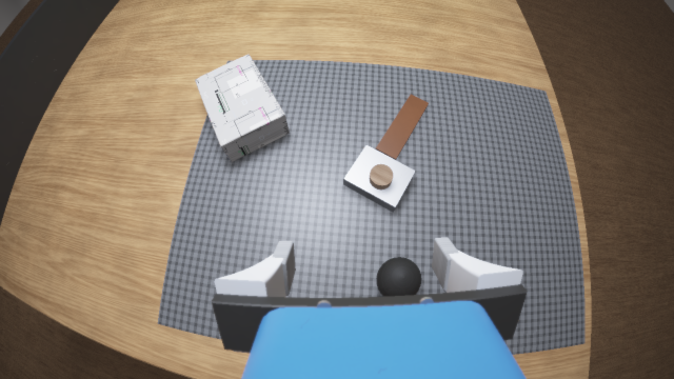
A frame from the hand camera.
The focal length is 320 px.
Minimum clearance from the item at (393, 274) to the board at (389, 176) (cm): 5.3
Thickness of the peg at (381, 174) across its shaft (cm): 2.5
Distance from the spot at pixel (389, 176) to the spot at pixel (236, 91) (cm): 20.5
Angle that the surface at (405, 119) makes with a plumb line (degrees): 90
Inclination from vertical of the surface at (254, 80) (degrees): 90
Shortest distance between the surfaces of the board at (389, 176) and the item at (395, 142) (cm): 0.7
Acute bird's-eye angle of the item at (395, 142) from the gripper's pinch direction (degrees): 58
